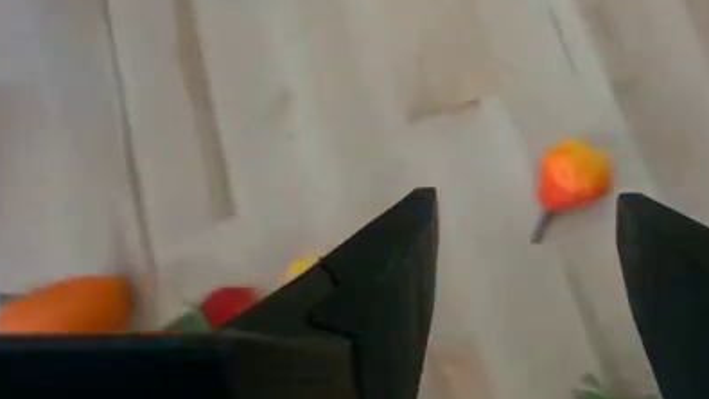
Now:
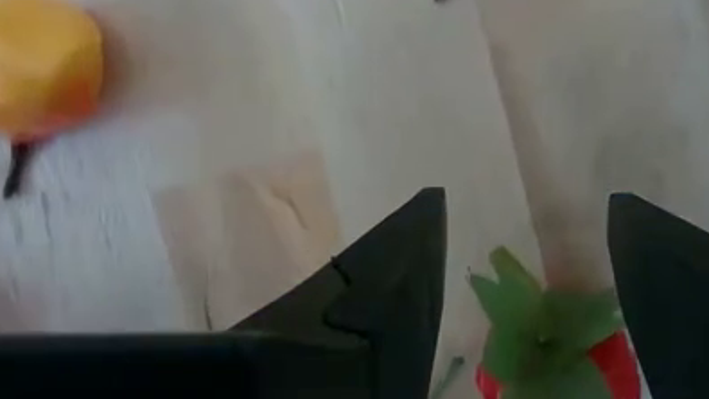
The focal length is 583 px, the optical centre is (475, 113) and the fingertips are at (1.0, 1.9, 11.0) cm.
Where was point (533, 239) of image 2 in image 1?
[602, 374]
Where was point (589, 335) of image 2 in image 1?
out of view
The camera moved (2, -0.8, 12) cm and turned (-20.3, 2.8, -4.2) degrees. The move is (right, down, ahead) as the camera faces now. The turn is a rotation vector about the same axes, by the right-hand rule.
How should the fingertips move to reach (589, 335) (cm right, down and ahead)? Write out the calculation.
Match in image 1: out of view, so can't triangulate
Estimated depth ≈ 11.0 cm
Right of the camera = (x − centre x) × depth / focal length = (589 − 475) × 11.0 / 583 = 2.2 cm
Down from the camera = (y − centre y) × depth / focal length = (335 − 113) × 11.0 / 583 = 4.2 cm
Offset = (right, down, depth) − fingertips = (2.2, 4.2, 11.0) − (1.0, 1.9, 11.0) = (1.2, 2.3, 0.0) cm
If I closed now, would that point be between the fingertips? no
